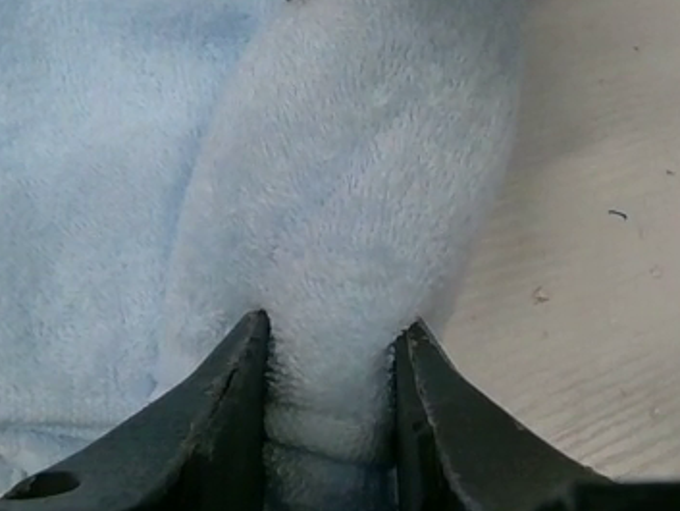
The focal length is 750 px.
[INFO] point (445, 498) observed depth: 7.1 cm
[INFO] line length point (509, 78) to point (155, 330): 9.0 cm
[INFO] larger camera distance point (31, 126) or point (376, 272): point (31, 126)
[INFO] point (155, 330) or point (571, 224) farther away: point (571, 224)
[INFO] Euclidean distance point (445, 498) to point (571, 224): 13.9 cm
